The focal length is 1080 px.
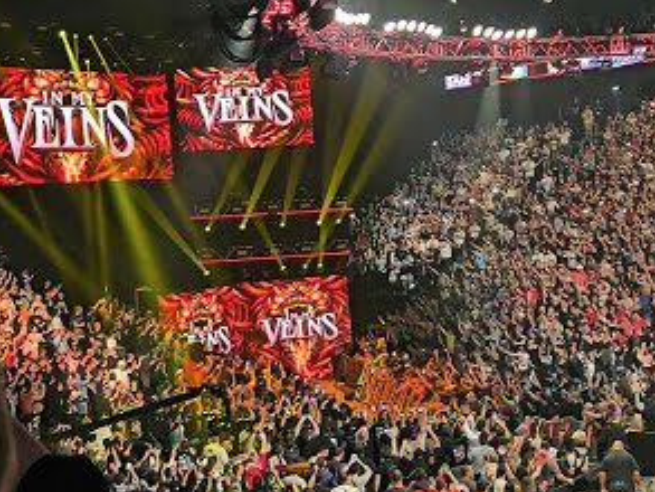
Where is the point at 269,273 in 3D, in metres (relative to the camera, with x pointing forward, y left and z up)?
(21.33, 1.15, -0.55)

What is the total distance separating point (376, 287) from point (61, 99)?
746 cm

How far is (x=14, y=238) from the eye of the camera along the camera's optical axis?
18593 millimetres

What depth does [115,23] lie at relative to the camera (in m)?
18.4

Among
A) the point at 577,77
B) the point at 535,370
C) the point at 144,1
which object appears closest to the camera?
the point at 535,370

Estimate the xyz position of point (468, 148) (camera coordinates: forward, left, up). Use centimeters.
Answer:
(2732, -354, 245)

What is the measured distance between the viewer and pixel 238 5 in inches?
547

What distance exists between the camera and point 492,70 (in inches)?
1045

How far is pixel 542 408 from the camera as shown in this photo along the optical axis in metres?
13.5

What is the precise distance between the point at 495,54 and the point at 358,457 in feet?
52.9

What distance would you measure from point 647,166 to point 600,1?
570 centimetres

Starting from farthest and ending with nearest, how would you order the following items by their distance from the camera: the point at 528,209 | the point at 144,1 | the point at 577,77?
the point at 577,77, the point at 528,209, the point at 144,1

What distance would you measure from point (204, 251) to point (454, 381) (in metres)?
6.35

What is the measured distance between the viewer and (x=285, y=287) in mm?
21069

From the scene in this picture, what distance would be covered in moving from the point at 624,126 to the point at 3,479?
2486 cm

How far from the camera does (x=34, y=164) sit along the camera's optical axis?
17.9 metres

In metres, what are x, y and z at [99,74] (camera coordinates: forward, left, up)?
(18.63, 3.98, 2.99)

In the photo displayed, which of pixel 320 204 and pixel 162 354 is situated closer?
pixel 162 354

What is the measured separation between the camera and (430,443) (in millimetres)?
11455

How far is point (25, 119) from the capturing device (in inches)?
698

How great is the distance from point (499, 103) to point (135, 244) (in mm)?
12157

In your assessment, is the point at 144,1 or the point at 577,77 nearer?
the point at 144,1
